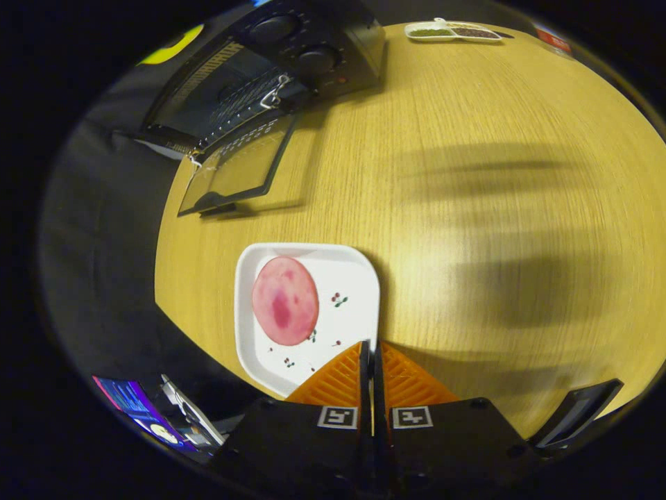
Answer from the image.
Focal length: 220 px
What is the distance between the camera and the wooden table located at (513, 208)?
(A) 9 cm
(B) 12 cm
(B)
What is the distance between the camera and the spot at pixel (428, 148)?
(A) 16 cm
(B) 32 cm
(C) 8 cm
(A)
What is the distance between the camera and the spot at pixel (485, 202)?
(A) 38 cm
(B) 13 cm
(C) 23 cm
(B)
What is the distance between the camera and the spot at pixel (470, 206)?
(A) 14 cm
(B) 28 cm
(A)
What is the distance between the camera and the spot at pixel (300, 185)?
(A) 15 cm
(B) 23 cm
(B)
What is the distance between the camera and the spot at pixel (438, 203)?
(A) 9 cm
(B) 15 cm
(B)
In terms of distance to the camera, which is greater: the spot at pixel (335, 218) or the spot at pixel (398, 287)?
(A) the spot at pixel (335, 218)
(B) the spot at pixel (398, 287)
(A)
